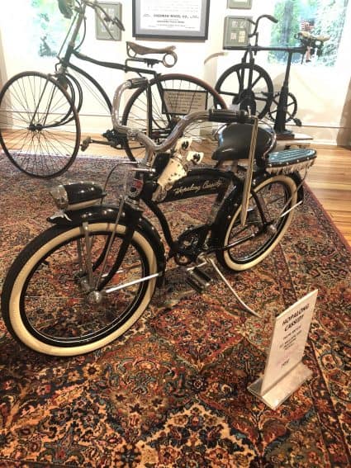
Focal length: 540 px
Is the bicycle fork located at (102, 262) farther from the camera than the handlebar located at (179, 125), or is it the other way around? the bicycle fork
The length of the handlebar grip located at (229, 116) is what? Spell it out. thirteen centimetres
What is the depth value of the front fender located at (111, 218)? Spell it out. one hundred seventy-one centimetres
